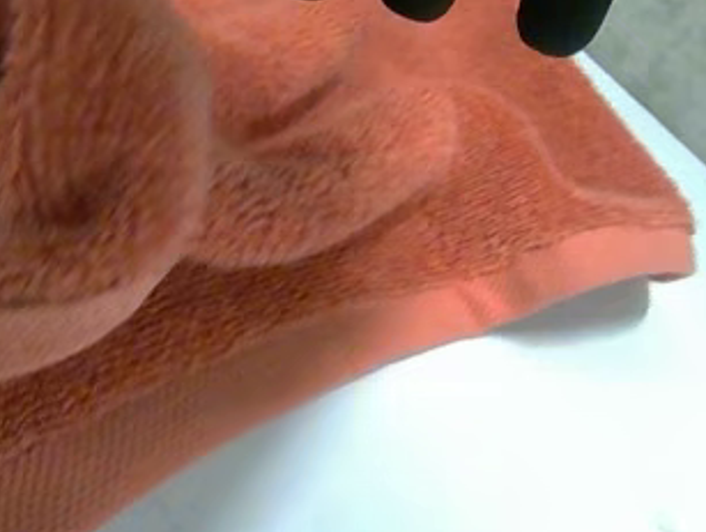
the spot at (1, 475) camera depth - 4.9 inches
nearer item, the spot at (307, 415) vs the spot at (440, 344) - the spot at (307, 415)
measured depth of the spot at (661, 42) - 21.9 inches
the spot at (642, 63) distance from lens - 22.2 inches
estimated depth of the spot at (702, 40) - 21.4 inches
